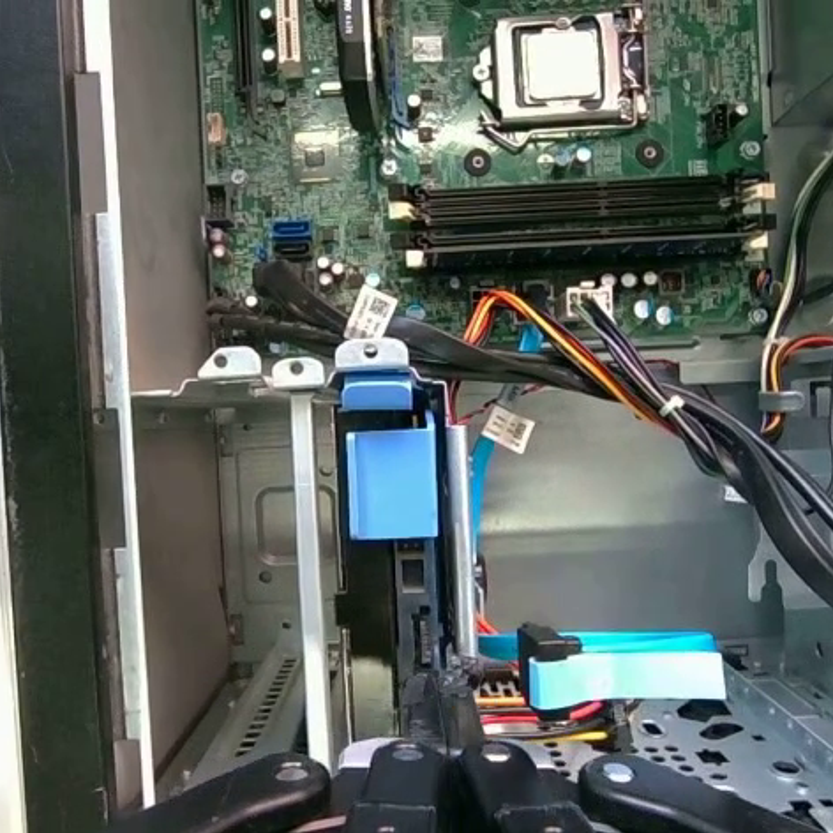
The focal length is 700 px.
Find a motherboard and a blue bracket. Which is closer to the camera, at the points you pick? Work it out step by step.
Motherboard: at (427, 150), depth ≈ 30.6 cm
Blue bracket: at (620, 666), depth ≈ 16.3 cm
Comparison: 16.3 < 30.6
Answer: blue bracket
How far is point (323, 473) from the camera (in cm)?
17.7
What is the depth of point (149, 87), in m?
0.240
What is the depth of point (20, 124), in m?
0.151
